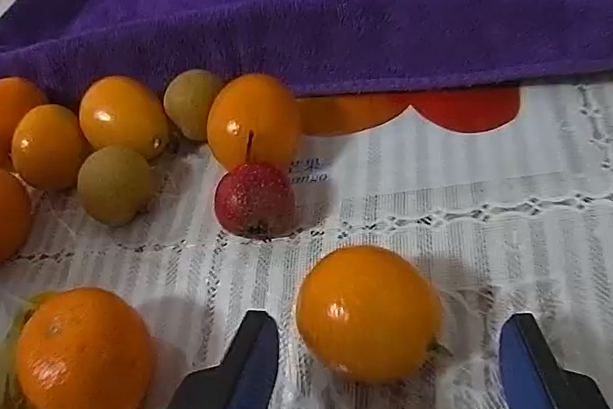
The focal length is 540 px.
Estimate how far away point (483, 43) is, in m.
0.175
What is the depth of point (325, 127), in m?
0.190
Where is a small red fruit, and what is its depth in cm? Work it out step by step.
Position in the image: (253, 202)
Opposite edges: (214, 200), (295, 200)
Span in pixels = 295 − 214 = 81 px
Actual span ≈ 2.4 cm
Distance from the camera = focal length × actual span / span in pixels = 540 × 2.4 / 81 = 16.0 cm
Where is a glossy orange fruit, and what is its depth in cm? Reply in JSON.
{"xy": [82, 348], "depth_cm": 11.3}
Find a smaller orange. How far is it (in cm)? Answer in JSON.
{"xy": [49, 147], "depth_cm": 17.8}
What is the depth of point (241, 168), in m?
0.155
